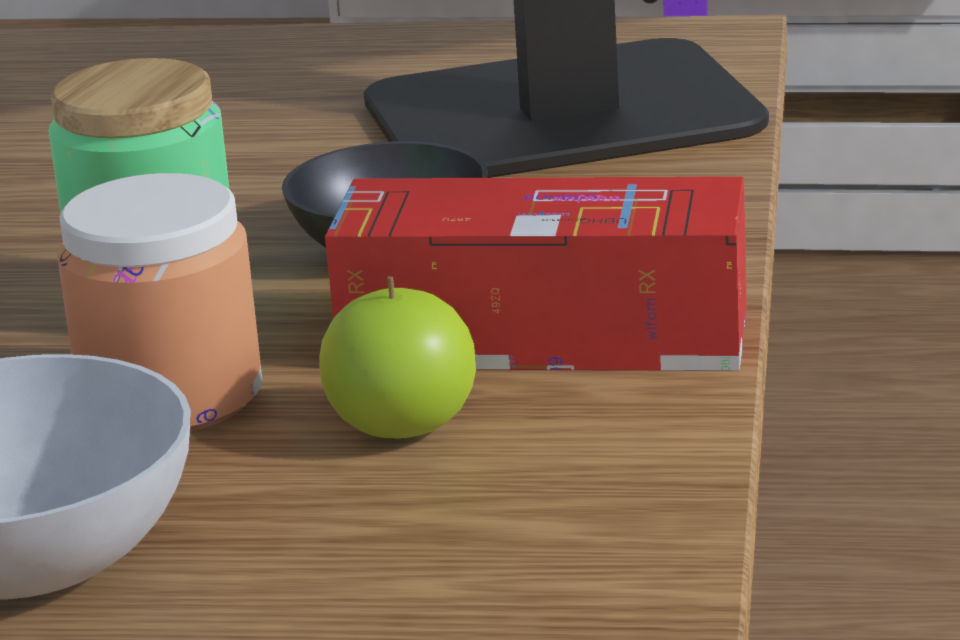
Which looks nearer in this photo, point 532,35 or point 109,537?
point 109,537

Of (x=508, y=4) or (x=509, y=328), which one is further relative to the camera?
(x=508, y=4)

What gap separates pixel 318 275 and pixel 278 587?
1.056 ft

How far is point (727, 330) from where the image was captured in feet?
4.024

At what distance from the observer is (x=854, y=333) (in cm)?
301.0

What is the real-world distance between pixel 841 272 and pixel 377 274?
1.991 meters

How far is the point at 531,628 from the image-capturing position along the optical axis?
3.403 ft

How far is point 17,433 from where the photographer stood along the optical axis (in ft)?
3.809

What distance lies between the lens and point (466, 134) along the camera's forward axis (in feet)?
4.986

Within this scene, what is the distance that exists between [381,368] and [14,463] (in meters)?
0.170

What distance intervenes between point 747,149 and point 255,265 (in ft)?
1.000

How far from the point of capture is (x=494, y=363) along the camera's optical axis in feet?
4.106

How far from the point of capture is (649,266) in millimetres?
1218

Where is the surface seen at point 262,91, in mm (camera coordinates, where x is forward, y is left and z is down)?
(1641, 139, -146)

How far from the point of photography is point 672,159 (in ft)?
4.888

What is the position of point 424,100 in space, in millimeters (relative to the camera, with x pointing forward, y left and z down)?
(1577, 34, -134)

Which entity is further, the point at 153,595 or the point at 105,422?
the point at 105,422
